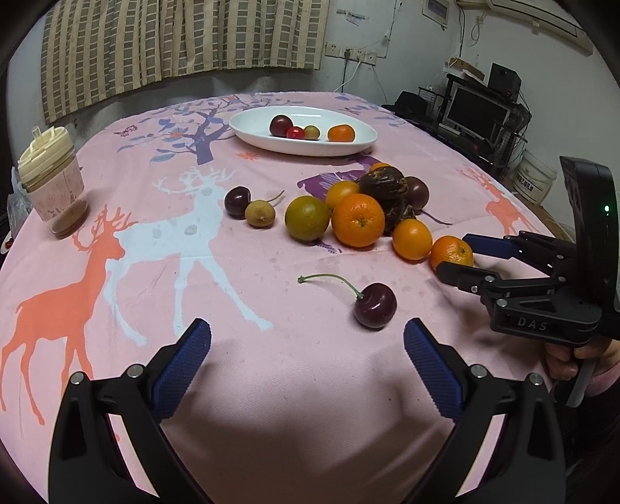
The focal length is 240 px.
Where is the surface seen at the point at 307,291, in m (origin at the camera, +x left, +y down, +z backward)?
(0.000, 0.026, -0.168)

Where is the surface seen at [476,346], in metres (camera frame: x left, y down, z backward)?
(-0.129, 0.070, -0.139)

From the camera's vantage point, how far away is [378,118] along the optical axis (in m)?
0.562

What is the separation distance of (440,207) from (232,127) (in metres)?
0.318

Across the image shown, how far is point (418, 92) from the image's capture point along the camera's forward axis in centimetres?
121.3

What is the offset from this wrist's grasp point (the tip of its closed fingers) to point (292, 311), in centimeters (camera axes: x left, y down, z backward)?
(0.9, 0.3, -2.6)

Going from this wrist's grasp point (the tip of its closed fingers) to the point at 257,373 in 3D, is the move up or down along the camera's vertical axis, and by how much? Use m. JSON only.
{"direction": "down", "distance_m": 0.033}

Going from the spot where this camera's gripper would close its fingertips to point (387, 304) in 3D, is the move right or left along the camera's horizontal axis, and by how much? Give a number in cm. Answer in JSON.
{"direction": "right", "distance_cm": 5.1}

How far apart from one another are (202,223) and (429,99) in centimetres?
168.0

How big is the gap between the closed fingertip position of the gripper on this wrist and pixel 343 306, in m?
0.041

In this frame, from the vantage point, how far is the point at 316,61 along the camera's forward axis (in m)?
0.858

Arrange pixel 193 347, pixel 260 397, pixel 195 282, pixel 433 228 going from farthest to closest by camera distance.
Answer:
pixel 433 228, pixel 195 282, pixel 260 397, pixel 193 347

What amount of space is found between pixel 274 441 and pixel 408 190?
25.9 centimetres

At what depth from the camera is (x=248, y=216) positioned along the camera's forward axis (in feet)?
0.668

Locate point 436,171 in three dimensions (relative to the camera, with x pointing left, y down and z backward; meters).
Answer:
(-0.229, -0.149, -0.358)

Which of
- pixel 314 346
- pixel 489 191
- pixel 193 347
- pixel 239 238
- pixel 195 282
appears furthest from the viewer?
pixel 489 191

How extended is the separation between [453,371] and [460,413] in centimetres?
1.7

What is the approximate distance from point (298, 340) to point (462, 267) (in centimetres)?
12.9

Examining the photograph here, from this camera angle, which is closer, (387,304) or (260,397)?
(260,397)

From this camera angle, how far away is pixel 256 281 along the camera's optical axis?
0.555 ft

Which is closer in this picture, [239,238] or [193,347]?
[193,347]

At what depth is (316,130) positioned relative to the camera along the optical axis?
35.2 centimetres

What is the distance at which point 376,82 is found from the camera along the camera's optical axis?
1.146 m

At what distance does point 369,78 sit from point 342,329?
1522 millimetres

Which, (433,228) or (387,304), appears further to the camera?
(433,228)

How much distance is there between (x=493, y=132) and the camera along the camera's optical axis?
0.854 metres

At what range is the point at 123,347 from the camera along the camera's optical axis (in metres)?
0.115
